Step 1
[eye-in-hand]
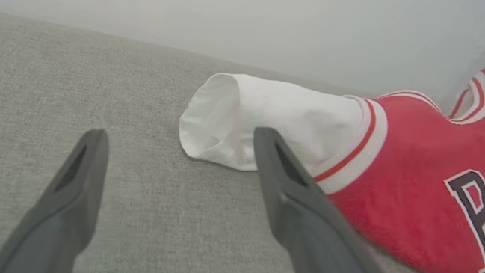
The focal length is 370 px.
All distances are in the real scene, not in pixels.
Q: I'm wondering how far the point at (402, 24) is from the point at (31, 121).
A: about 24 in
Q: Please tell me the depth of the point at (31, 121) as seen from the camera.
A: about 8 in
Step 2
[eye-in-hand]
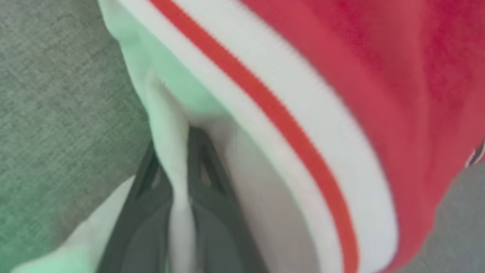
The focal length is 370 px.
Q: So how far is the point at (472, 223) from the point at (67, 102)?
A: about 8 in
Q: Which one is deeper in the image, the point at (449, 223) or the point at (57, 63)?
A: the point at (449, 223)
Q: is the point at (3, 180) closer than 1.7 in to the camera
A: no
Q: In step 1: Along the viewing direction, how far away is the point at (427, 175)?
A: about 10 in
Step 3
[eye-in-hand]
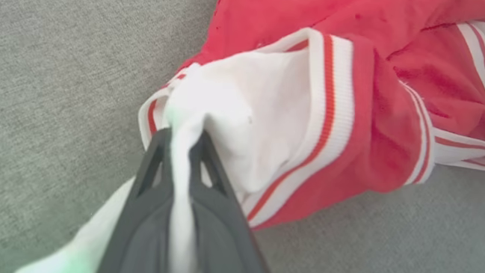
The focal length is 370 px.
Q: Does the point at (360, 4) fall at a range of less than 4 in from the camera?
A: no
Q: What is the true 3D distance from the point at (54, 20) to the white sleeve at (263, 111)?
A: about 5 in
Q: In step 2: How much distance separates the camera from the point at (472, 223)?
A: about 8 in
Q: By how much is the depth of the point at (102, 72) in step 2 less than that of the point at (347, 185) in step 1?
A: 5 in
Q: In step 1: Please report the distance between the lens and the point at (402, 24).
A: about 25 in
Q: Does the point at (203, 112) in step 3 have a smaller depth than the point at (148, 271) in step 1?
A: yes
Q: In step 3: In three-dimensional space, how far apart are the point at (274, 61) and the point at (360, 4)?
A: about 7 in
